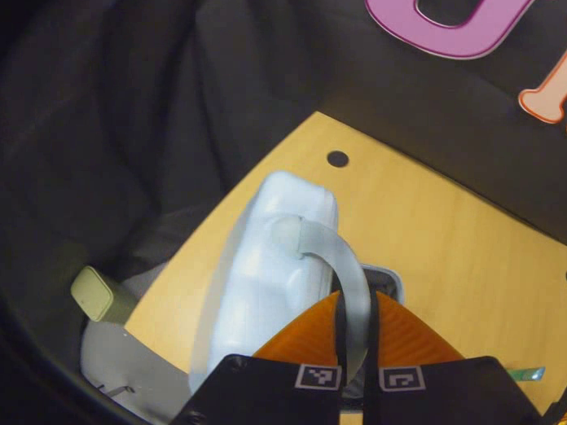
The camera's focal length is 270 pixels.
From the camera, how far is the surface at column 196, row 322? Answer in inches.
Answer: About 15.2 in from the camera.
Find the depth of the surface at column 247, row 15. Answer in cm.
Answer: The camera is 47.3 cm from the surface at column 247, row 15.
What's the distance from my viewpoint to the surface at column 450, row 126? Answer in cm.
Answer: Looks like 43.8 cm.
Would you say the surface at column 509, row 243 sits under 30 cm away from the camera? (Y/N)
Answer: N
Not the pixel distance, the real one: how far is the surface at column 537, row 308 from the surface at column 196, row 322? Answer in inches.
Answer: Somewhere around 29.3 in.
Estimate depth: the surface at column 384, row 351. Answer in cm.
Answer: Depth: 7.8 cm.
